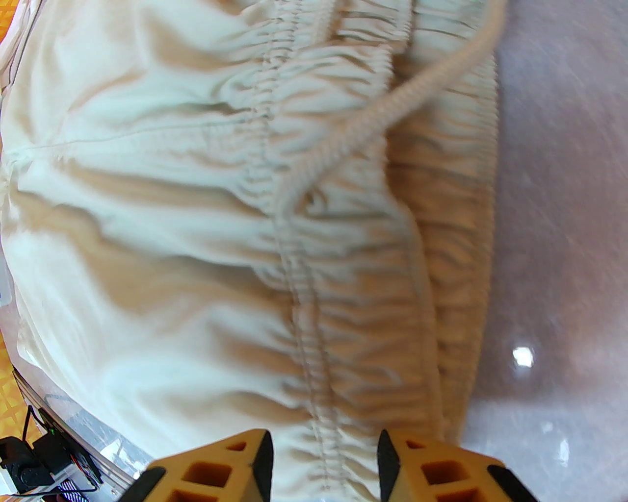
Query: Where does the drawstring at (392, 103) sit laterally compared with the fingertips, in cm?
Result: Probably 1.9 cm to the right.
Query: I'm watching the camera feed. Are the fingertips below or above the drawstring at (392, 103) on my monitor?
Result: The fingertips appear below the drawstring at (392, 103) in the picture.
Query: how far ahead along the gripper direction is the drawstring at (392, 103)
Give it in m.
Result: 0.036 m from the fingertips.
